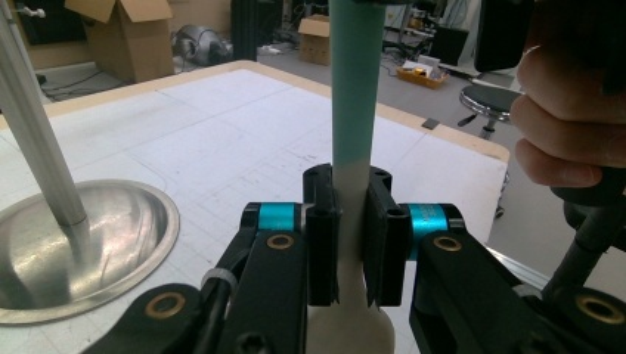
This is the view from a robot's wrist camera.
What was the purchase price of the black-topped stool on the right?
The photo cannot show that.
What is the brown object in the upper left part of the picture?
An open cardboard box.
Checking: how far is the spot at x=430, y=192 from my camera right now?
365 mm.
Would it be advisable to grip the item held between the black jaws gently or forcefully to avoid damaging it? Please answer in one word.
Gently.
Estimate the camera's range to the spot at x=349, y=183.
89 mm.
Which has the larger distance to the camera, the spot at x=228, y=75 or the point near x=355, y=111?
The spot at x=228, y=75.
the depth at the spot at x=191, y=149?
379 mm.
